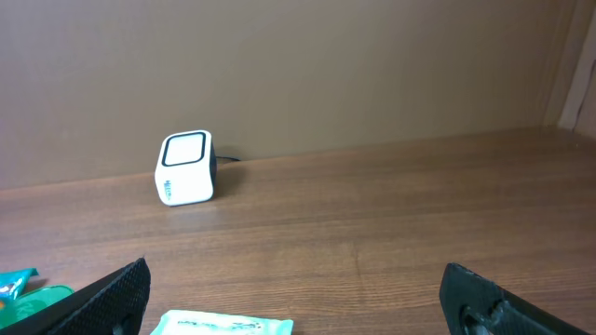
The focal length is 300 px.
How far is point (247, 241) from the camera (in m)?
0.400
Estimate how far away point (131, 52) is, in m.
0.539
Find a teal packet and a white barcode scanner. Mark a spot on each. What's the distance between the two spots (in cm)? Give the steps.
Teal packet: at (189, 321), depth ≈ 26.7 cm
White barcode scanner: at (187, 162), depth ≈ 49.5 cm
Gap in the image plane ≈ 16.7 cm
Depth gap = 49.5 - 26.7 = 22.8 cm
Total distance = sqrt(gap in the image plane^2 + depth gap^2) = sqrt(16.7^2 + 22.8^2) = 28.3 cm
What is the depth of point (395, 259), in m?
0.340
